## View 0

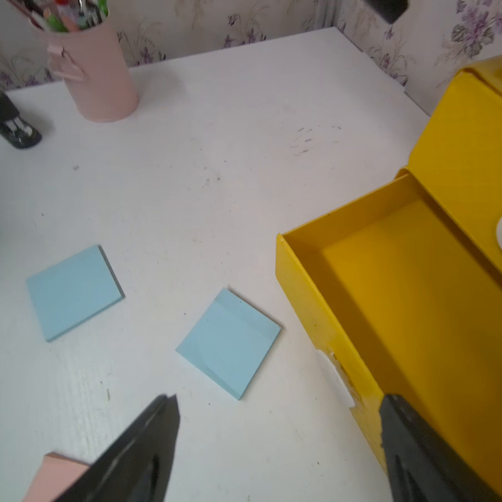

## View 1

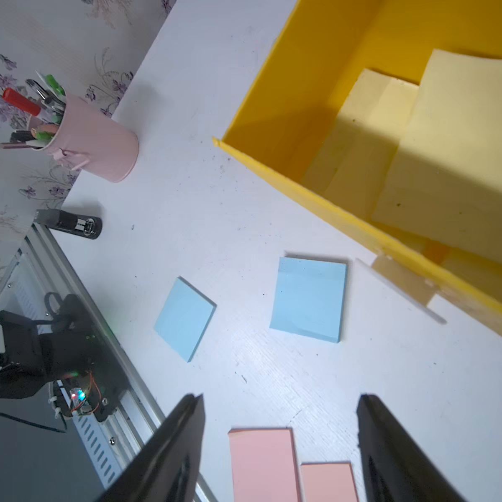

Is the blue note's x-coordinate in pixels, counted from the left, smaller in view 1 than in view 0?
No
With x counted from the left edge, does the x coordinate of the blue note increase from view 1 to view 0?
No
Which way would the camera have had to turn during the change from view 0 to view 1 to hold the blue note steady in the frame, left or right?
Right
